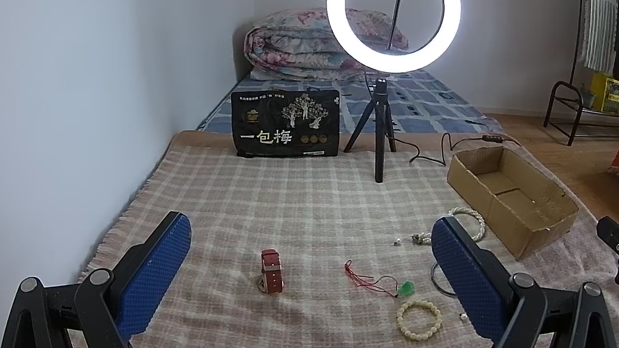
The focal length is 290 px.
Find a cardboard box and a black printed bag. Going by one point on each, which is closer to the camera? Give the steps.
Cardboard box: at (526, 209), depth ≈ 43.5 cm
Black printed bag: at (271, 124), depth ≈ 62.4 cm
Comparison: 43.5 < 62.4
Closer to the camera: cardboard box
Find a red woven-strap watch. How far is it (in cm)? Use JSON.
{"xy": [271, 263], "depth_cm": 31.7}
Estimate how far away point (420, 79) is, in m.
1.425
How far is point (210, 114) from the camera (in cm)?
96.3
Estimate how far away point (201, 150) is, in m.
0.656
